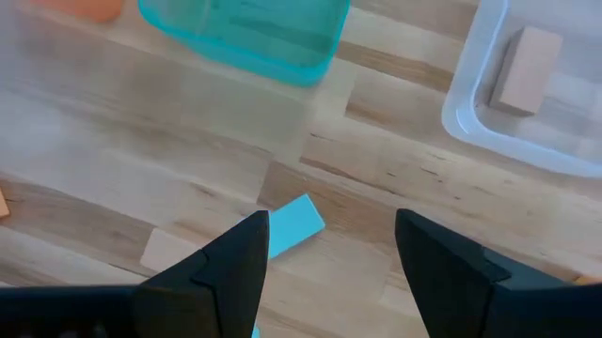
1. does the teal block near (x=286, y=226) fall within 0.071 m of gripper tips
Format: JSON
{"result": false}
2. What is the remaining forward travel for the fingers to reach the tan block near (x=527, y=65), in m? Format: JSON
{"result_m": 0.147}
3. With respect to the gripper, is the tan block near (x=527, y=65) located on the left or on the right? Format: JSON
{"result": "right"}
